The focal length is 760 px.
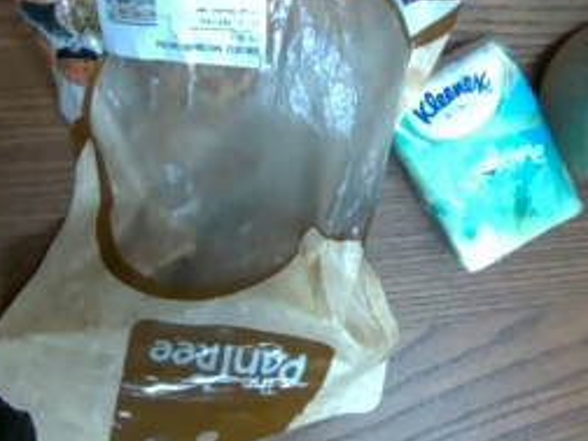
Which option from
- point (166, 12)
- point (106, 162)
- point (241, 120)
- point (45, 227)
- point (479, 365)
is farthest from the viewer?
point (479, 365)

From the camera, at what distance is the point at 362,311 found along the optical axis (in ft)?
0.909

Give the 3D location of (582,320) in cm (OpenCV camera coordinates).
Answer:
(12.8, 4.5, 32.7)

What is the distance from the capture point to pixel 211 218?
26.4 centimetres

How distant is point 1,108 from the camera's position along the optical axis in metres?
0.275

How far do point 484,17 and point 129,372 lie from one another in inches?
7.15

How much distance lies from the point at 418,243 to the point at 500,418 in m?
0.095

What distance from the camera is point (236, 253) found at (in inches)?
10.20

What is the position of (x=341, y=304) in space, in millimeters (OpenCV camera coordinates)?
(17, 29, 264)

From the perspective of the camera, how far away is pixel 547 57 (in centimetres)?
28.9

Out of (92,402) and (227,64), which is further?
(92,402)

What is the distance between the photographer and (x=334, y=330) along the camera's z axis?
261 millimetres

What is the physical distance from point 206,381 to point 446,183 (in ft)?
0.358

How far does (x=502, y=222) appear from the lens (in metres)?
0.277

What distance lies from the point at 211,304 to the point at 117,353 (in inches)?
1.42

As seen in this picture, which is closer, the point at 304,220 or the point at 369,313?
the point at 304,220

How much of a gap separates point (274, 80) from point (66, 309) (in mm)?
103

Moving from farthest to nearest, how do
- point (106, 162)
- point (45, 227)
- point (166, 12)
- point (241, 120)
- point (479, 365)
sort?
point (479, 365) → point (45, 227) → point (106, 162) → point (241, 120) → point (166, 12)

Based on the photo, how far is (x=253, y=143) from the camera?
0.250 m

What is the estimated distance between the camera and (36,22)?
23.4 centimetres

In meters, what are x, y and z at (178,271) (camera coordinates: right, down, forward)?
(-0.037, 0.017, 0.260)

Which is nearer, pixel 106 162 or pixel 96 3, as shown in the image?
pixel 96 3

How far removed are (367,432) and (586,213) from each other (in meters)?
0.133
